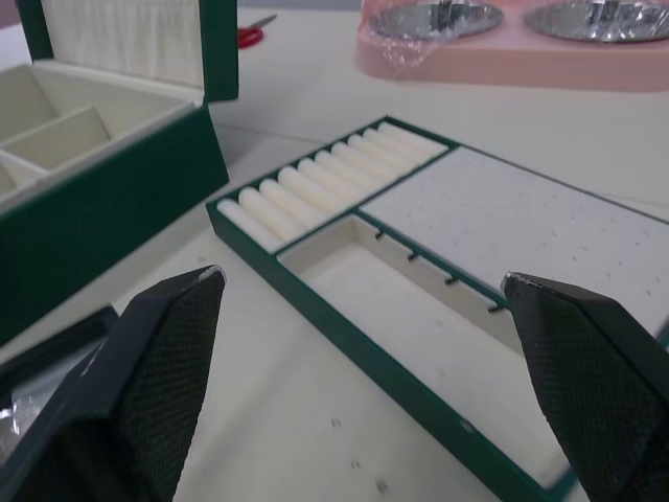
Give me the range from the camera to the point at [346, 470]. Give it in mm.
146

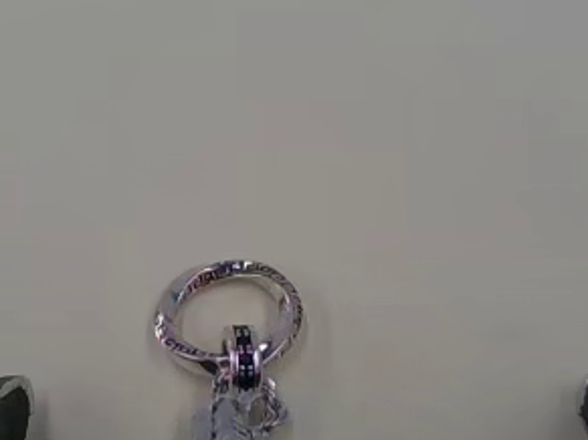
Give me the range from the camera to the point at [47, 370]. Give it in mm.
107

